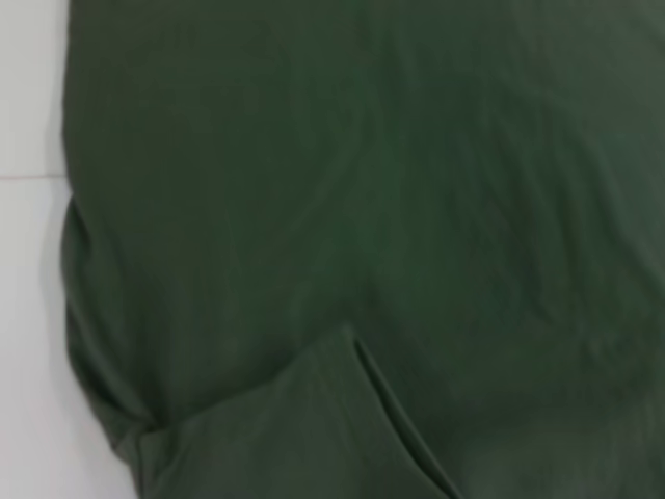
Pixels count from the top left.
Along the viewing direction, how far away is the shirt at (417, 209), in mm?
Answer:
338 mm
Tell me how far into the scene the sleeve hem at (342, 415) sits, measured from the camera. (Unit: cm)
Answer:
28 cm
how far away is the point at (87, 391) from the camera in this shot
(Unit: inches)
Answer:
10 in
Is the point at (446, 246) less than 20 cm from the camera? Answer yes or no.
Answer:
no
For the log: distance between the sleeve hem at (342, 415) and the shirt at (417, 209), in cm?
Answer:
12 cm
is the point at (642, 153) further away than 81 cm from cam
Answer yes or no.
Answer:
no
